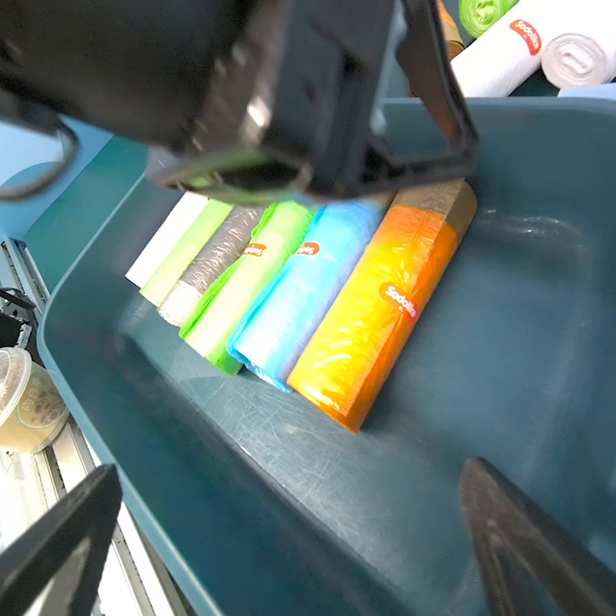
Determine how far the end effector tips are from the bright green roll at column 277, row 236. Reply in plain English. -> roughly 171mm
Ignoring left-right and up-down, how far ahead of the fingers along the gripper's pointing direction is the blue roll at column 281, row 322? Reply in plain English. -> Something like 114mm.
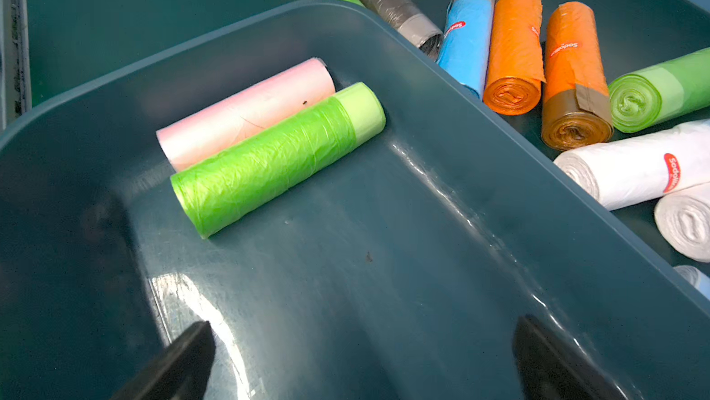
Determine how far the end effector tips are from the green roll at column 669, row 89. Reply in plain English. -> roughly 321mm
Ignoring left-right and up-down, how far ahead of the fingers along the gripper's pointing direction is the red oval sticker at column 672, row 163? Reply in plain English. -> Something like 136mm.
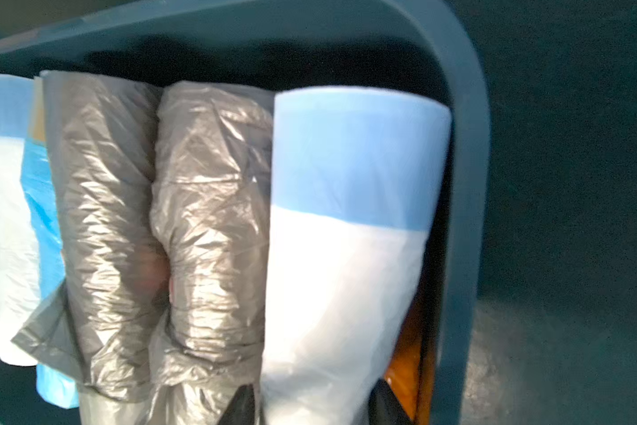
Determine how far the end effector tips are from the pale grey roll at column 210, row 214. Reply in plain English. -> roughly 67mm
Ignoring left-right and up-down, how far ahead of the fingers along the gripper's pointing direction is the pale blue-white roll at column 359, row 154? Reply in plain English. -> Something like 11mm.
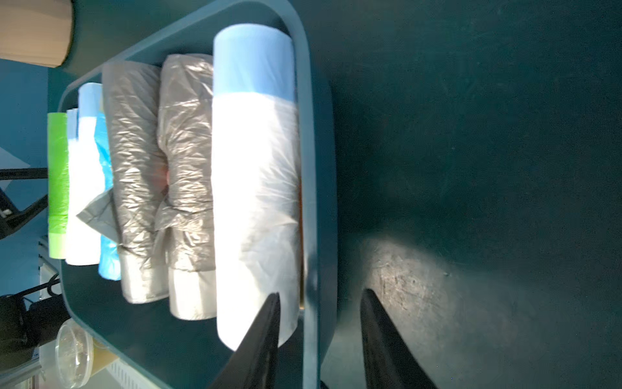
Determine how far the end effector tips are from the pale grey roll at column 130, row 80. Reply in plain English. -> roughly 174mm
Ignoring left-right and up-down, how far ahead of the fingers along the gripper's pointing direction is the green roll at column 57, row 119? Reply in plain English. -> Something like 167mm.
